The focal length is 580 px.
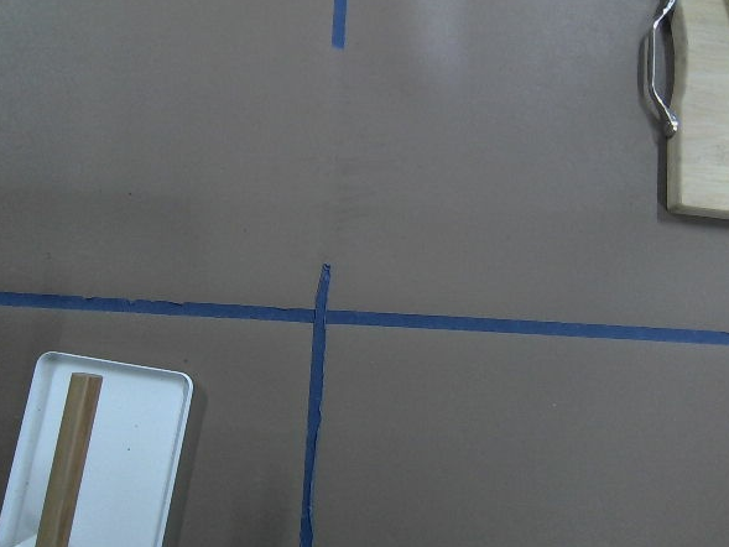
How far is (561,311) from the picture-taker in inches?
16.47

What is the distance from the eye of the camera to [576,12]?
1.495ft

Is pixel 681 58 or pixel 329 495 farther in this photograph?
pixel 681 58

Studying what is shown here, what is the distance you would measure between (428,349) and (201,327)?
6.40 inches

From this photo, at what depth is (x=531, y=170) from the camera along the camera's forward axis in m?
0.434

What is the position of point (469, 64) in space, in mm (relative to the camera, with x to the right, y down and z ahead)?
(81, -160, 446)

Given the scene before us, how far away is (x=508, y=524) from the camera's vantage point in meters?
0.394

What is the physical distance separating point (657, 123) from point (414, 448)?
30.9 cm

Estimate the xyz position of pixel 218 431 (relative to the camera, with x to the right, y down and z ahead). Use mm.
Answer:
(-101, 109, 398)

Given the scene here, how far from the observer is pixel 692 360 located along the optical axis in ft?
1.364

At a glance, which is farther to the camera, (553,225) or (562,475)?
(553,225)

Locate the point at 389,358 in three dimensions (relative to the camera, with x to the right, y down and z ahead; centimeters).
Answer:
(1.8, 6.1, 40.9)

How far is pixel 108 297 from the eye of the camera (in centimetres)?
41.0

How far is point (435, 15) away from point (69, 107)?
0.285m

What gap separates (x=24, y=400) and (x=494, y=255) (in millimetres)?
346

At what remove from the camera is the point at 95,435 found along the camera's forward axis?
393 millimetres

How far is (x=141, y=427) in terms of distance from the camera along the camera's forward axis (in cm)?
39.5

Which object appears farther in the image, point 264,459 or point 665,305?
point 665,305

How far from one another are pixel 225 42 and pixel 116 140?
11.0cm

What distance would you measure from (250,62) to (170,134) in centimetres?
8.2

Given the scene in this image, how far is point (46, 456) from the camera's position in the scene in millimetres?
390
